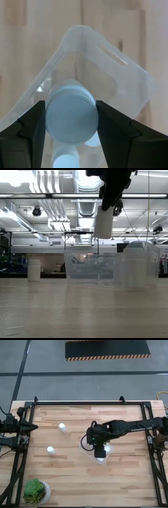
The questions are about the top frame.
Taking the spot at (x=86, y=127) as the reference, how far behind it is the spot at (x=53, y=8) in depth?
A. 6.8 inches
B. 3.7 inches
A.

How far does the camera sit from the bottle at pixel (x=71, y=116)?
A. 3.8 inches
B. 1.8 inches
A.

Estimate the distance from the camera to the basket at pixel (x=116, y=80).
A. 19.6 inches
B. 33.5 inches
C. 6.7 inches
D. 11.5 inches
D.

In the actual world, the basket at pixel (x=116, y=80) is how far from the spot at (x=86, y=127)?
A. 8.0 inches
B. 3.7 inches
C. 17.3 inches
A.

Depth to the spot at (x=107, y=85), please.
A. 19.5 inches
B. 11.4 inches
B.

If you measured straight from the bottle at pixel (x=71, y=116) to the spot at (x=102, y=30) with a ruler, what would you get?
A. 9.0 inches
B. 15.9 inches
A.

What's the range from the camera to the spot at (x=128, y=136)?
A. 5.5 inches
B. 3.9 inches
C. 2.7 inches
C.

